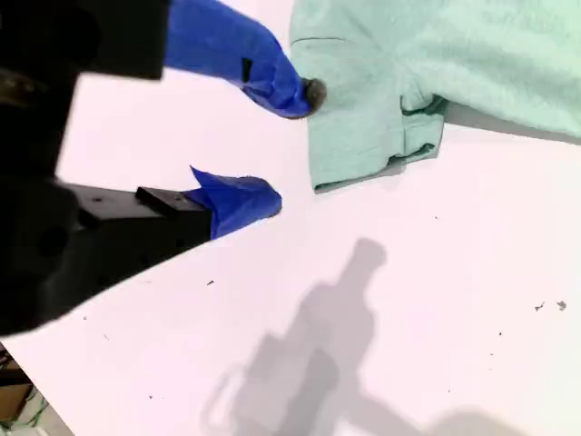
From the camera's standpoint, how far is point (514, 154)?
15.5 centimetres

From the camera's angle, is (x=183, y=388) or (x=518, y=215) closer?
(x=518, y=215)

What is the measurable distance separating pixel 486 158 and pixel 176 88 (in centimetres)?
20.0

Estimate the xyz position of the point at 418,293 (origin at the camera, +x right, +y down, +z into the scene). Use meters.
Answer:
(0.044, 0.038, 0.162)

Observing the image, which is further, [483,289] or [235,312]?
[235,312]

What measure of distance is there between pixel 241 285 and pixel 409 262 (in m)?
0.094

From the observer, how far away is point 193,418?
0.213 meters

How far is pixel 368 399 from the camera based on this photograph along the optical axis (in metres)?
0.166

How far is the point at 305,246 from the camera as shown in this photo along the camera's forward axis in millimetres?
193

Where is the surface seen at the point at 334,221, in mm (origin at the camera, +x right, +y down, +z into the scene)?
(12, 6, 187)

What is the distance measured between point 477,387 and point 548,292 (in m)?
0.046

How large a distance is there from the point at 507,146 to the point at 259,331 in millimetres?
148

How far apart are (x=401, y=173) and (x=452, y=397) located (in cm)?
10.0

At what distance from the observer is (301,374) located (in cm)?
18.4

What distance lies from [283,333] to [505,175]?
127mm

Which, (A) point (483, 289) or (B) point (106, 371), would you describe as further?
(B) point (106, 371)

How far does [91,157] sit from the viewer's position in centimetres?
29.8

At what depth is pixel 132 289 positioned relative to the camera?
0.258m

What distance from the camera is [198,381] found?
0.216 metres

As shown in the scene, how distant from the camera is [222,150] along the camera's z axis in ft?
0.766

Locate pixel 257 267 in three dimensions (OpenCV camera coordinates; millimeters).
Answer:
(-28, 34, 208)
